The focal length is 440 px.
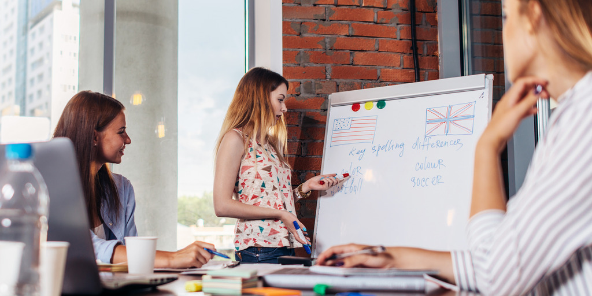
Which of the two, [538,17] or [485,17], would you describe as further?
[485,17]

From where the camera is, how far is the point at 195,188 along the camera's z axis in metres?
2.65

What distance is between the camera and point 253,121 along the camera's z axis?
2111mm

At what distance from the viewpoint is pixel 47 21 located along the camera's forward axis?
2.49 meters

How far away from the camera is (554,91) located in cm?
73

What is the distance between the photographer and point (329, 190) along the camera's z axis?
2.14 m

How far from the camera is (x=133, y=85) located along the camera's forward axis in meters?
2.60

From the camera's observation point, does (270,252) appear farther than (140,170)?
No

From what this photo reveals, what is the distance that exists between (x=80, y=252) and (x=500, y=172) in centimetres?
70

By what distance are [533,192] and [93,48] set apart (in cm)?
254

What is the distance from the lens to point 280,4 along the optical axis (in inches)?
99.8

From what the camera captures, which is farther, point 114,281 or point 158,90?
point 158,90

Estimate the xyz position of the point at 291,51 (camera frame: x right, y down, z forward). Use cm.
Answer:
(-2, -56, 252)

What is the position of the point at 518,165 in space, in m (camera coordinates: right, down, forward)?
(0.99, 0.08, 1.96)

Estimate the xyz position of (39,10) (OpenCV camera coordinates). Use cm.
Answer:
(-146, -79, 250)

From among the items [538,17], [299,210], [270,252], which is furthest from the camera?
[299,210]

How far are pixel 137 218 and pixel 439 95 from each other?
179 cm

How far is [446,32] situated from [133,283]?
2.31m

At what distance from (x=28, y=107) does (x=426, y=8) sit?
238cm

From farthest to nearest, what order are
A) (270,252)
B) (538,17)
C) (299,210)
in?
(299,210) > (270,252) > (538,17)

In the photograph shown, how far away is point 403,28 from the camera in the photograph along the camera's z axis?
8.66 ft

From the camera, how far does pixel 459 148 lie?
1843 millimetres

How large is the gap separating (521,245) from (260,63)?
222 centimetres
